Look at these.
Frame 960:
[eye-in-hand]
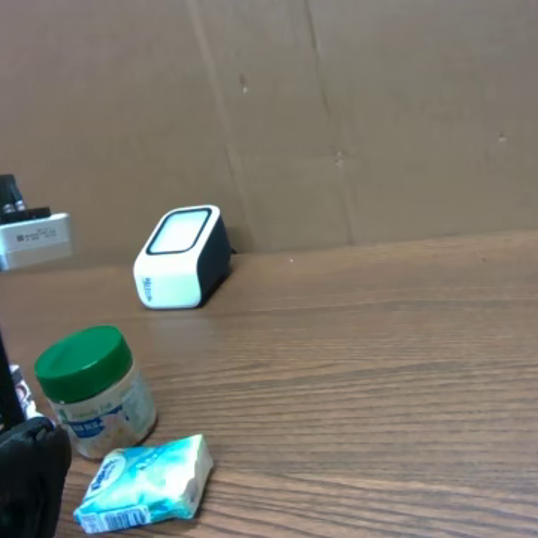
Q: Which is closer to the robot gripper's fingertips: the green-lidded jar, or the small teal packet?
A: The small teal packet.
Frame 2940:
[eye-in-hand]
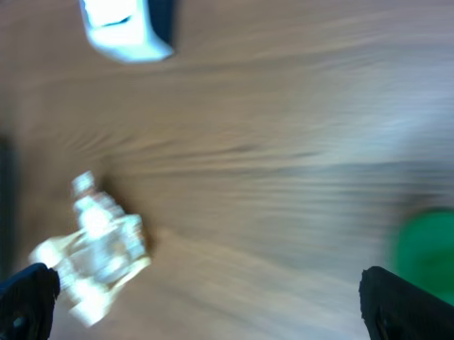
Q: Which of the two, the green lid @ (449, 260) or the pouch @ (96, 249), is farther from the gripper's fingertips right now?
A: The pouch.
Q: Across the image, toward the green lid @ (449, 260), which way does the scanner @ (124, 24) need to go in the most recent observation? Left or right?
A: Right.
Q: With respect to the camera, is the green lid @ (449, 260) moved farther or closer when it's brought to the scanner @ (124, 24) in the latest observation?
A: Farther.
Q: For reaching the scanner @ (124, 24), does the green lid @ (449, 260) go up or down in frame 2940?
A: Up.
